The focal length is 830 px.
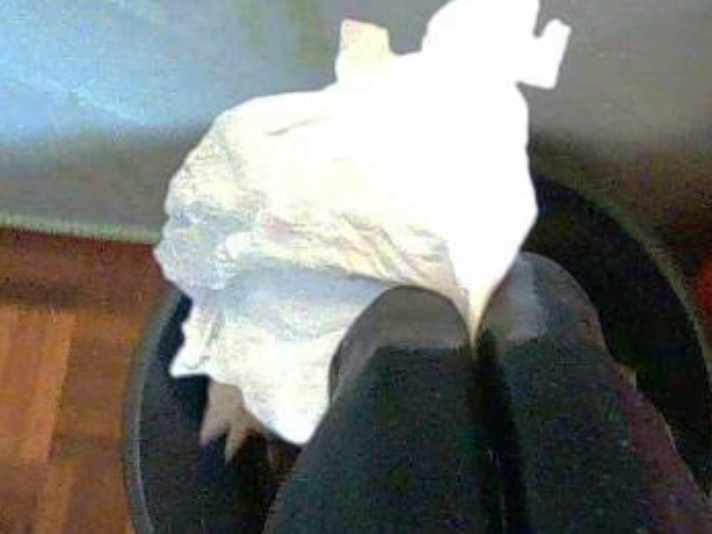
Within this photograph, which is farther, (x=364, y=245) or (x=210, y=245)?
(x=210, y=245)

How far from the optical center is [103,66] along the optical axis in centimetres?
41.3

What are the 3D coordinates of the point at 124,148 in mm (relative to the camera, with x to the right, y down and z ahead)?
(-143, -73, 524)

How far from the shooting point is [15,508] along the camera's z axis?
28.46 inches

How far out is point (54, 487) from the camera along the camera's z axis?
0.72 metres

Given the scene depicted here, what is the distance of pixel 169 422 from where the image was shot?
43.5cm

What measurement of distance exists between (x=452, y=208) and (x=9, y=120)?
0.46 metres

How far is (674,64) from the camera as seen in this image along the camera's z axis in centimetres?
35.1

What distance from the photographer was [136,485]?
40.5 cm

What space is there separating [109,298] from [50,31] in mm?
405

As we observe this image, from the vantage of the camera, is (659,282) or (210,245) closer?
(210,245)

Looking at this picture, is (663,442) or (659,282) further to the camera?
(659,282)

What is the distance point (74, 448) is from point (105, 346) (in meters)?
0.09

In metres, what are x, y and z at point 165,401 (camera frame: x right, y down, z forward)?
(-0.096, 0.068, 0.430)

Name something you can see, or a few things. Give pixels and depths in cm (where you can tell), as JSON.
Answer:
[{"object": "round black bin", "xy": [657, 298]}, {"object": "crumpled white tissue", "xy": [347, 226], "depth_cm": 9.9}]

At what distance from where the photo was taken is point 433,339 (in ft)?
0.24

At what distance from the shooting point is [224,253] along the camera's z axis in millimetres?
122

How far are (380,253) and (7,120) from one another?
1.503ft
